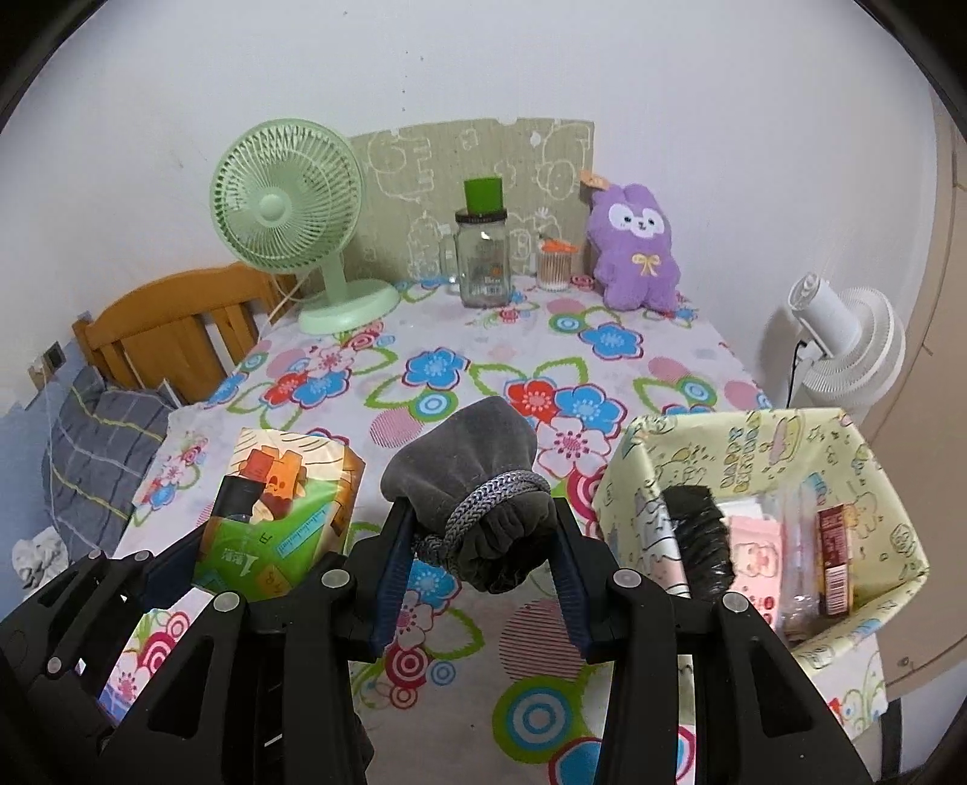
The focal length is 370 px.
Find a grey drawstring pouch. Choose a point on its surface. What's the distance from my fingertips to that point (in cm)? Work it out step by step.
Where the fingertips would meet: pixel (483, 516), depth ≈ 12.9 cm
Grey drawstring pouch: pixel (485, 511), depth ≈ 9.6 cm
Ahead = object depth − fingertip depth = 9.6 − 12.9 = -3.3 cm
Right of the fingertips ≈ 0.0 cm
Down from the fingertips ≈ -1.1 cm
Straight-line distance = √(ahead² + right² + down²) = √((-3.3)² + 0.0² + (-1.1)²) = 3.5 cm
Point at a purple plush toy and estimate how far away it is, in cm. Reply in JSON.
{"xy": [629, 230], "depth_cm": 46.4}
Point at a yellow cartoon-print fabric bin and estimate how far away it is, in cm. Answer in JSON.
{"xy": [737, 453], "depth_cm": 19.7}
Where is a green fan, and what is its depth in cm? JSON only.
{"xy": [287, 189], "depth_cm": 33.1}
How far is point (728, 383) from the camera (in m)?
0.365
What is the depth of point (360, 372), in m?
0.425
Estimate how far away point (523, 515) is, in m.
0.097
